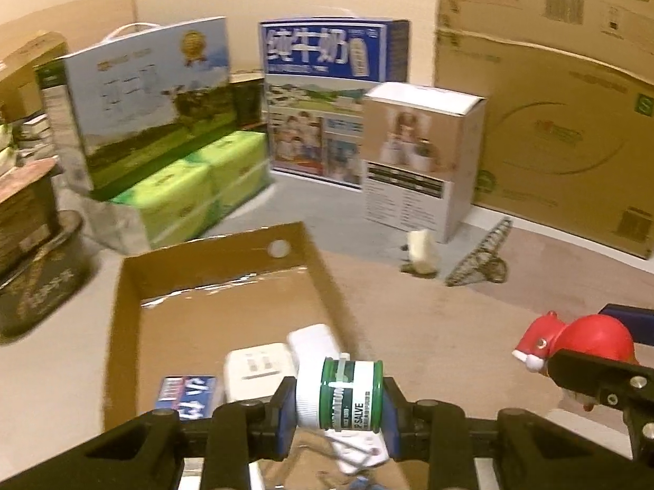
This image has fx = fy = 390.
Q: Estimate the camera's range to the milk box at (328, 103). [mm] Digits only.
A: 561
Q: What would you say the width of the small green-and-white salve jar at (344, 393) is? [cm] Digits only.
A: 3.0
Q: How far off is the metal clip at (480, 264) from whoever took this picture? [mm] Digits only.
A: 443
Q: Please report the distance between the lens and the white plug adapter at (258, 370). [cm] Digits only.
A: 32.4
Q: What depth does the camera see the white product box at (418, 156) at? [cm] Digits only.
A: 46.1
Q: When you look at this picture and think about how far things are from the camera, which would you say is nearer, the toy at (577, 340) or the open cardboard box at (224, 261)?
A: toy
